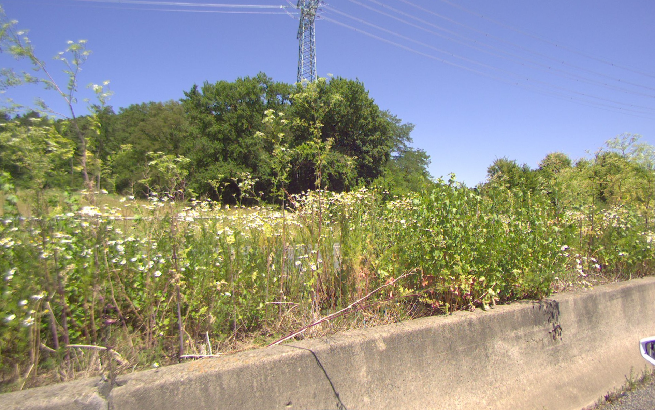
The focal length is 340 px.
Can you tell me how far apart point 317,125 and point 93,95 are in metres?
1.29

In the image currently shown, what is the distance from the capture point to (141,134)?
54.1 meters

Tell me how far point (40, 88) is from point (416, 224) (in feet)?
8.68

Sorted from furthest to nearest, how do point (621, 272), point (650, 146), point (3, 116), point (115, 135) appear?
point (115, 135) > point (650, 146) > point (621, 272) > point (3, 116)

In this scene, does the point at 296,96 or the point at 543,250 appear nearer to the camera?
the point at 296,96

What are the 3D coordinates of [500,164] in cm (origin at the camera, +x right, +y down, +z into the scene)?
(2403, -580, 4743)

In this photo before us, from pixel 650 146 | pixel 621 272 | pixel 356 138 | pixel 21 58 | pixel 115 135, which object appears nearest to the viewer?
pixel 21 58

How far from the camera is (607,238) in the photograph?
4240 mm

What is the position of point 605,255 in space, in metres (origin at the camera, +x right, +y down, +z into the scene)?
(3.29, 0.55, 4.03)

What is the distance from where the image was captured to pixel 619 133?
181 inches

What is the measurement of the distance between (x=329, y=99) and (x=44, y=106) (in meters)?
1.69

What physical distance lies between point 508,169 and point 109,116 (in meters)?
74.1

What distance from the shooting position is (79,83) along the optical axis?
187cm

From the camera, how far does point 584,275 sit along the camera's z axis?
151 inches

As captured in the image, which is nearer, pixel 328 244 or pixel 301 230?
pixel 301 230

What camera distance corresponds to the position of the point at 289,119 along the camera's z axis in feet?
6.82

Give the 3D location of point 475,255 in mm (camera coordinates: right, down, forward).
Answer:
(1269, 401, 2940)

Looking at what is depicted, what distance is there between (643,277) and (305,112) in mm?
4313

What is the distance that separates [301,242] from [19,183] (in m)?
1.79

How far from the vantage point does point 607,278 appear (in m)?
3.68

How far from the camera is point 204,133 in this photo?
43.2 m

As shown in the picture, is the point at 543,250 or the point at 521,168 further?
the point at 521,168

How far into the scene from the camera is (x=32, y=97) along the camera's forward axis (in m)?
2.04
